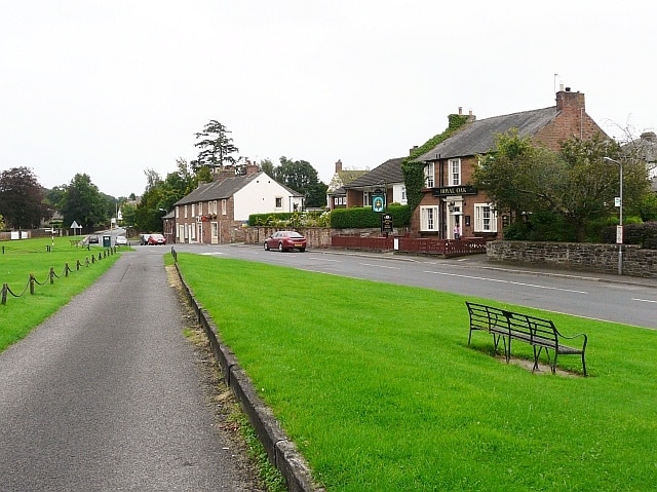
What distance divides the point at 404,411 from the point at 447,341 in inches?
259

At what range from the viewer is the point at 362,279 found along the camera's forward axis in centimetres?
2909

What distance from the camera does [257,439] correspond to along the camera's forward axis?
6.92 meters

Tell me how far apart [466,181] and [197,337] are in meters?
37.7

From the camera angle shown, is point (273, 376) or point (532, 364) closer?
point (273, 376)

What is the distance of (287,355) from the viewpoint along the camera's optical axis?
993 cm

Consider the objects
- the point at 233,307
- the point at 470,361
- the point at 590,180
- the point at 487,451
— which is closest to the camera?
the point at 487,451

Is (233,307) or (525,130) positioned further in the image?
(525,130)

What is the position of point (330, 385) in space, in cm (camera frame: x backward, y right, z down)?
(-802, 2, 153)

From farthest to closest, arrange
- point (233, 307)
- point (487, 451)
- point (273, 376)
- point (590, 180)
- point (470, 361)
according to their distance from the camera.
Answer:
1. point (590, 180)
2. point (233, 307)
3. point (470, 361)
4. point (273, 376)
5. point (487, 451)

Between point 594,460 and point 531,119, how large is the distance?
4598cm

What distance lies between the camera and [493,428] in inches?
252

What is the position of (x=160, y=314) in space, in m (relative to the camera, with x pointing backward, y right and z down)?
(-17.33, -3.98, 1.63)

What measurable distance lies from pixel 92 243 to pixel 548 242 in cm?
5293

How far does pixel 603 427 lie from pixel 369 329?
23.8 ft

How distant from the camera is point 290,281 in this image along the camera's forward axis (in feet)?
86.0

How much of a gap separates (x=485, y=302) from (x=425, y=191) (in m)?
32.1

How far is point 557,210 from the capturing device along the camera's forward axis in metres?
36.8

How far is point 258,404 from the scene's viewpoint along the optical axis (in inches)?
290

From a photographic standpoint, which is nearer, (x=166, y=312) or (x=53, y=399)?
(x=53, y=399)

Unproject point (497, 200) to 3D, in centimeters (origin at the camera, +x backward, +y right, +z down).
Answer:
(-3797, 877, -235)

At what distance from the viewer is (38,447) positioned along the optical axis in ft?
22.8

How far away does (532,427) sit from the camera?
257 inches
